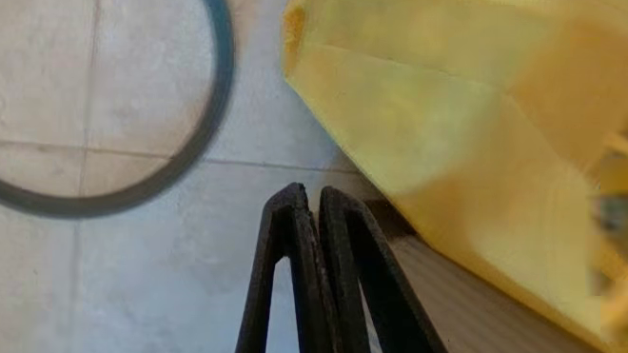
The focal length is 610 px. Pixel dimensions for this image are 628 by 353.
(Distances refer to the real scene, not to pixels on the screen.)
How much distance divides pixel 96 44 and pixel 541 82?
0.343 m

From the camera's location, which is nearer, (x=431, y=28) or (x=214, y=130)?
(x=431, y=28)

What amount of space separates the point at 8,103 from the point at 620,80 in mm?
420

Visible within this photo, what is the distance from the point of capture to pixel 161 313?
571 millimetres

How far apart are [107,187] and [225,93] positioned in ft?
0.427

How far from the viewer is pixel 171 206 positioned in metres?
0.544

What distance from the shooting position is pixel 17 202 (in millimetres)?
484

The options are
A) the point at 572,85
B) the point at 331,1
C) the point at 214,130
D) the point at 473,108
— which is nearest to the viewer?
the point at 572,85

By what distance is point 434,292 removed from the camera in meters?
0.444

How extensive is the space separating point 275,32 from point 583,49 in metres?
0.324

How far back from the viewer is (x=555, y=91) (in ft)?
0.878

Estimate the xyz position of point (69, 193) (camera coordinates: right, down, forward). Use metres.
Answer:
(-0.207, 0.014, 0.502)

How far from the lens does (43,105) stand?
18.64 inches

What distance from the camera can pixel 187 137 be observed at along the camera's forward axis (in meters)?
0.530

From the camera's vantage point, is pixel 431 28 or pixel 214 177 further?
pixel 214 177

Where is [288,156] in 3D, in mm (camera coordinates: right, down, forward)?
(-25, -18, 575)

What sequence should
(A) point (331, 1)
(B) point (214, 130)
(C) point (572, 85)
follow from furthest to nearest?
(B) point (214, 130) → (A) point (331, 1) → (C) point (572, 85)

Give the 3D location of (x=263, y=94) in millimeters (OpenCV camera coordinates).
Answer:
(-46, -71, 543)

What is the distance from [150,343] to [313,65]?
0.307m

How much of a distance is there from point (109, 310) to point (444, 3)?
1.312ft

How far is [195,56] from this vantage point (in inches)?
20.06

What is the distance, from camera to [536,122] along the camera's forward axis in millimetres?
287
